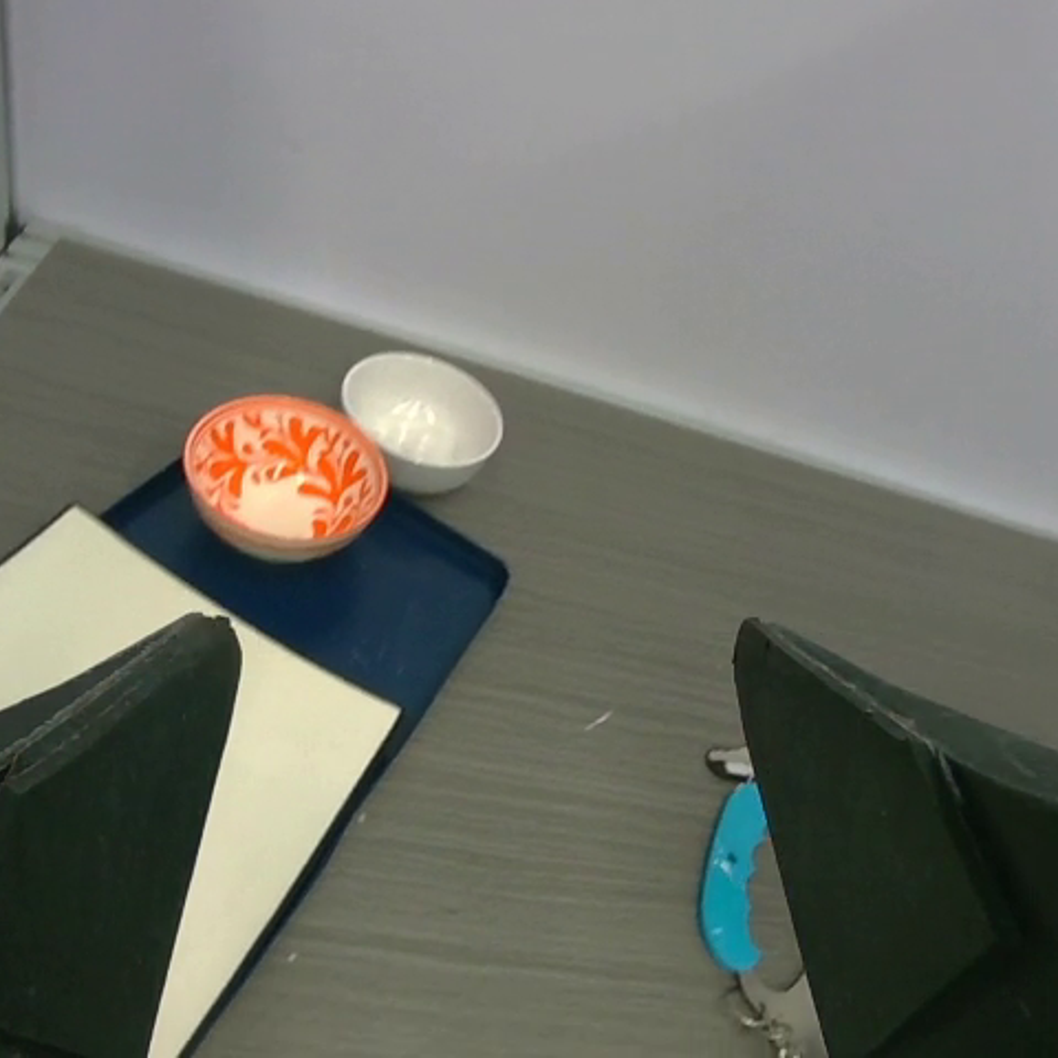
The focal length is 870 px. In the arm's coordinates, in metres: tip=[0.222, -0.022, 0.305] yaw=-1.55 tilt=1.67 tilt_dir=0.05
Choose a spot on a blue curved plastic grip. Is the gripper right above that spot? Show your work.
Blue curved plastic grip: pixel (726, 904)
Where the gripper would land: below the image
Gap right in the image ≈ 0.231 m
Gap up in the image ≈ 0.094 m
Image right, in the arm's axes = (cos(yaw), sin(yaw)) = (cos(-1.55), sin(-1.55)) = (0.021, -1.000)
Image up, in the arm's axes = (-sin(yaw), cos(yaw)) = (1.000, 0.021)
Move = gap right * image right + gap up * image up = 0.231 * (0.021, -1.000) + 0.094 * (1.000, 0.021) = (0.099, -0.229) m
New position = tip + move = (0.222, -0.022) + (0.099, -0.229) = (0.321, -0.251) m
Distance to move = sqrt(0.099^2 + (-0.229)^2) = 0.249 m
Lined up (within 0.02 m)? 0.249 >= 0.02, so no
